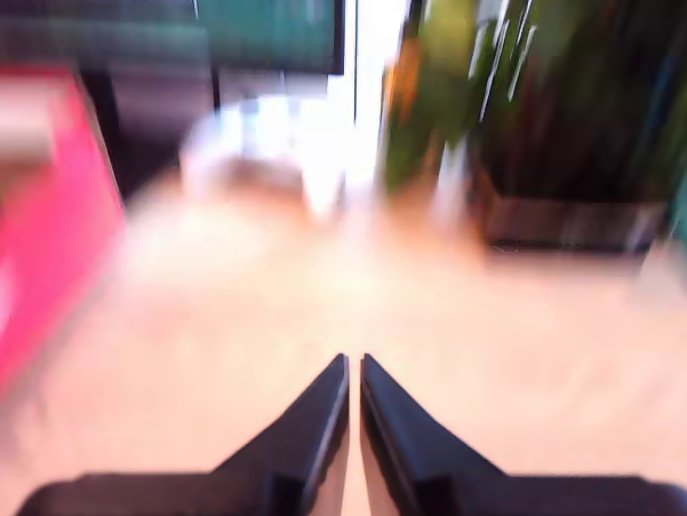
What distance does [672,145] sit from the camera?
38.6 centimetres

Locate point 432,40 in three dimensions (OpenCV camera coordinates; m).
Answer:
(0.061, -0.149, 0.358)

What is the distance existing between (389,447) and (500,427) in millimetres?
224

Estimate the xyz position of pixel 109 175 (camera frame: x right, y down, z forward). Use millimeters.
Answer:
(-176, -62, 394)

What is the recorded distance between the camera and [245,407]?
0.974 ft

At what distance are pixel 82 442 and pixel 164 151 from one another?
35.1 cm

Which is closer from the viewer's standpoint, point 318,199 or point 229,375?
point 229,375

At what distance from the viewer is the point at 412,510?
0.075 meters

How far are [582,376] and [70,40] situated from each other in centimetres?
43.1

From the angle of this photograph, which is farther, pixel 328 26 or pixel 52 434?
pixel 328 26

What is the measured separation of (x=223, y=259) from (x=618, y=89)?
0.314 metres

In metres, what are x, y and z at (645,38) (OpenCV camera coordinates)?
(0.197, -0.143, 0.339)

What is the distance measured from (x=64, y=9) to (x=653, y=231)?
46.3 cm

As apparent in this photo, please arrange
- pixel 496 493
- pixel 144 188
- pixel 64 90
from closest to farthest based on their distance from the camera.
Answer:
pixel 496 493
pixel 64 90
pixel 144 188

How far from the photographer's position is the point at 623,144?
1.424 ft

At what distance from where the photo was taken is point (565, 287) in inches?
15.13

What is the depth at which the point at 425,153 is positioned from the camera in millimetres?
480

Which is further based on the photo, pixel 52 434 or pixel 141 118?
pixel 141 118

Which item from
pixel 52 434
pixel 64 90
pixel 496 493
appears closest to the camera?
pixel 496 493

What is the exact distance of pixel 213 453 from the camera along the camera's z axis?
0.900 ft

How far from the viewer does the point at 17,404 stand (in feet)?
0.980

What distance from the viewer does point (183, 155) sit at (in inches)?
21.46

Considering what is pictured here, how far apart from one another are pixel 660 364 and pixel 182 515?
348 millimetres
